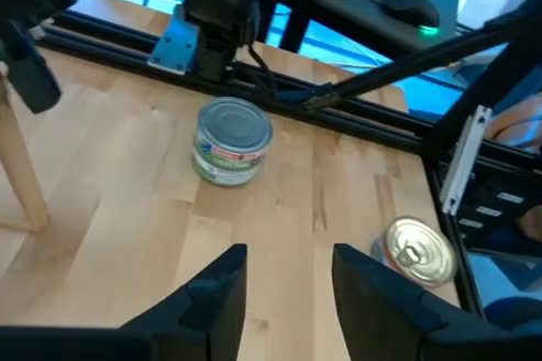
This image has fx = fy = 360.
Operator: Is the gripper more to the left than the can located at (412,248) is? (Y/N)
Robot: Y
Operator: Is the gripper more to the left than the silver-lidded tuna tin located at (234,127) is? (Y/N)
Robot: N
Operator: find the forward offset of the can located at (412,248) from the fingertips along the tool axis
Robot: 9.5 inches
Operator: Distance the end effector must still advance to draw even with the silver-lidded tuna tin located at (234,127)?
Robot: 11.3 inches
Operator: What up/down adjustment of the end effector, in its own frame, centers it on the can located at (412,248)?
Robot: 4.8 inches down
